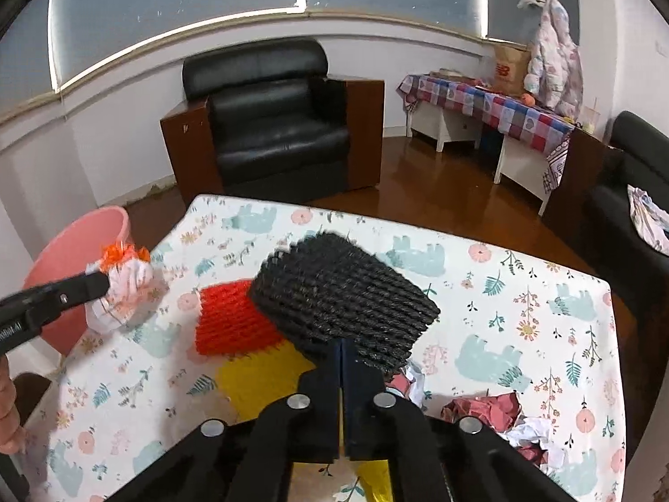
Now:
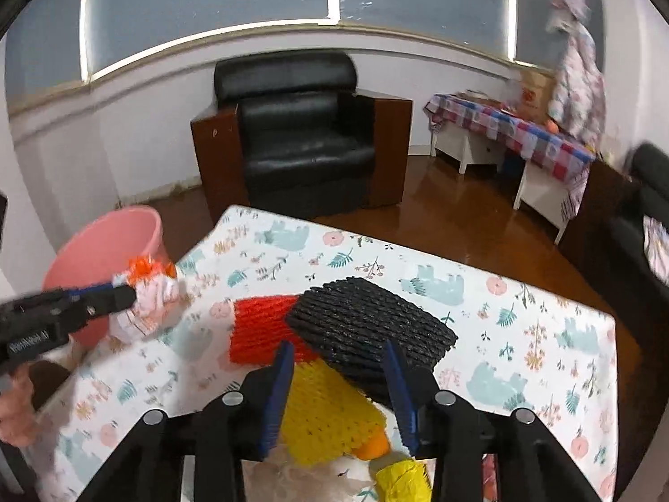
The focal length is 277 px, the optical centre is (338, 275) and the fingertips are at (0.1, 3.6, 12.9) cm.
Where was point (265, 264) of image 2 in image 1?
[232, 250]
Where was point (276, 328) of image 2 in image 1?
[243, 314]
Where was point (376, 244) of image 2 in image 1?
[347, 218]
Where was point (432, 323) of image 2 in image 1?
[412, 295]
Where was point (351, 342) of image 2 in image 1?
[321, 324]
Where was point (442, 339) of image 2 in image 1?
[424, 312]
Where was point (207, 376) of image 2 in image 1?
[177, 372]
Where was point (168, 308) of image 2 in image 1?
[141, 294]
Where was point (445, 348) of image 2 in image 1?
[427, 323]
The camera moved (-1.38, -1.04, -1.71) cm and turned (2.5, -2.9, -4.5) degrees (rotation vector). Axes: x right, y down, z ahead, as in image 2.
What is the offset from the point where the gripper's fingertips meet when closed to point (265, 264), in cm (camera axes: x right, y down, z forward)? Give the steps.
In image 1: (232, 250)
Lens distortion: too large to triangulate
Estimated depth ≈ 29.5 cm
Right of the camera ≈ -8.0 cm
Down from the camera ≈ -1.2 cm
From the fingertips = (right, down, depth) - fingertips = (-8.0, -1.2, 29.5) - (0.1, 3.6, 12.9) = (-8.1, -4.8, 16.6) cm
Is that point where the fingertips would close? no
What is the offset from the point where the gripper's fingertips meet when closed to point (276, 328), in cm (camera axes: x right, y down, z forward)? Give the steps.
In image 1: (243, 314)
Lens distortion: too large to triangulate
Estimated depth ≈ 21.5 cm
Right of the camera ≈ -4.9 cm
Down from the camera ≈ 4.3 cm
From the fingertips = (right, down, depth) - fingertips = (-4.9, 4.3, 21.5) - (0.1, 3.6, 12.9) = (-5.0, 0.7, 8.6) cm
Is that point where the fingertips would close? no
